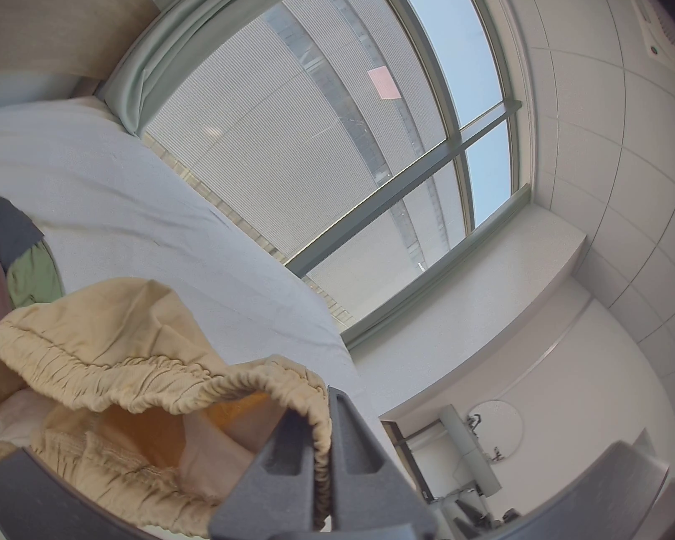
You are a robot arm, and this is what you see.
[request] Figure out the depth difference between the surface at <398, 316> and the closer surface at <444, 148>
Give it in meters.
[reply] 0.63
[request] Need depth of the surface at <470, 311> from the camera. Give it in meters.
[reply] 1.83
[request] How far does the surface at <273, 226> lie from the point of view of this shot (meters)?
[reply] 1.40
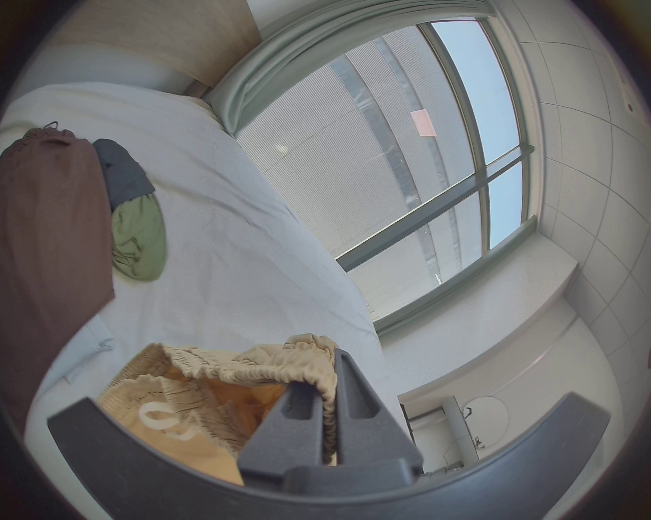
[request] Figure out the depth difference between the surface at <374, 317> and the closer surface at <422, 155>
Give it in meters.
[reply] 0.91
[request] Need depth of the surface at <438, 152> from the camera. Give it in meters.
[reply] 1.15
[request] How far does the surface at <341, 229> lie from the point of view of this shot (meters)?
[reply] 1.46
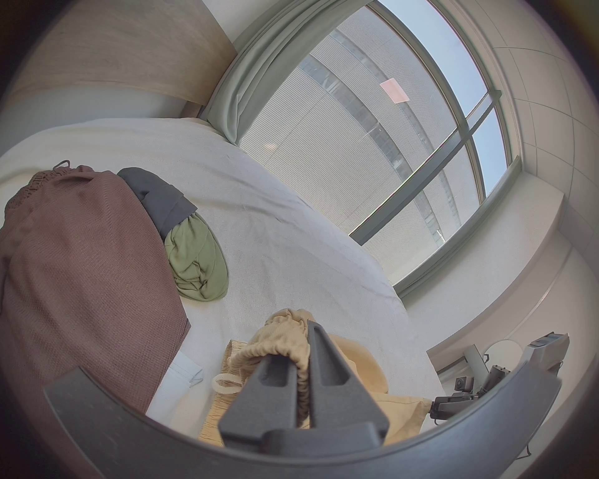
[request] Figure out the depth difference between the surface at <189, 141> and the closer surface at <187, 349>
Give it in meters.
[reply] 0.33
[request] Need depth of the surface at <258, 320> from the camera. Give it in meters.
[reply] 0.25
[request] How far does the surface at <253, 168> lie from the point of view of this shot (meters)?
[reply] 0.78
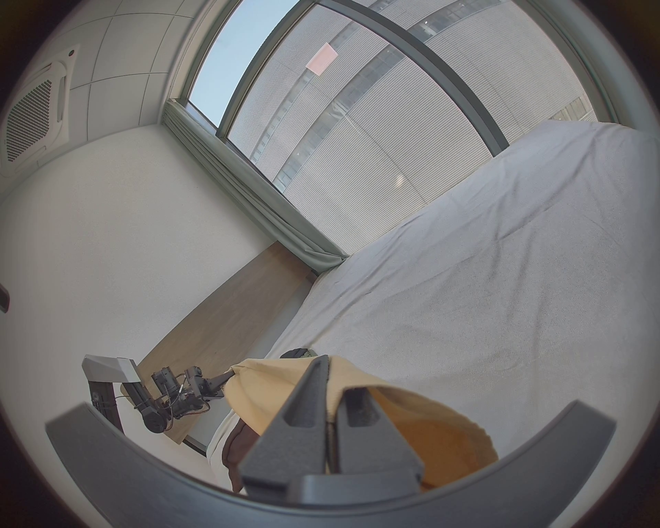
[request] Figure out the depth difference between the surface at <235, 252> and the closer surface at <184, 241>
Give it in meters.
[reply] 0.23
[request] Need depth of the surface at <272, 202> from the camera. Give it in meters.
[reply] 1.29
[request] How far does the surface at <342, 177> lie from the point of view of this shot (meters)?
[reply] 1.19
